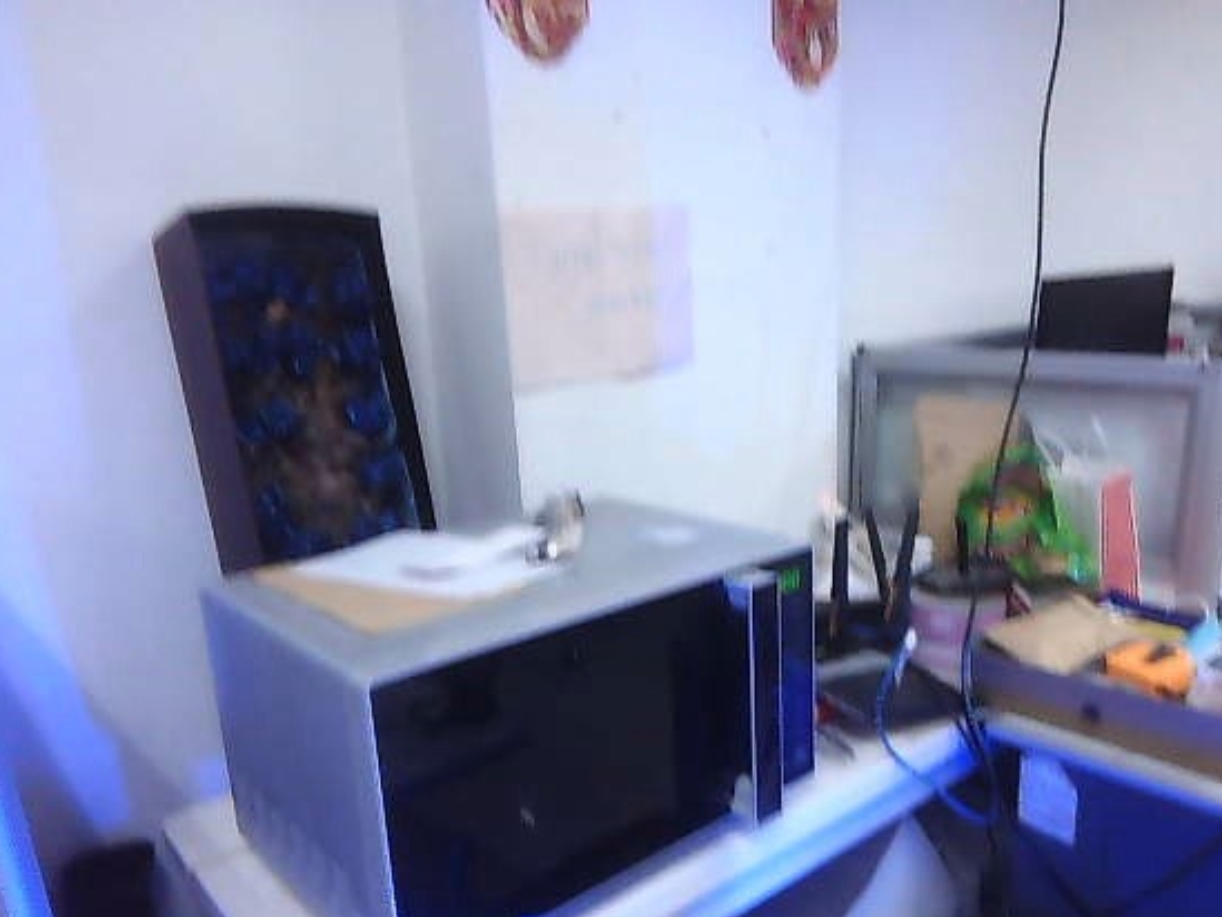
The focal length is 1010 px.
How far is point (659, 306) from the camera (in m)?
1.33
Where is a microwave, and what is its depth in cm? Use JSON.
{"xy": [444, 777], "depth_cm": 71.4}
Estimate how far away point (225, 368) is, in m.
1.08
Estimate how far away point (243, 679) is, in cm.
85.0
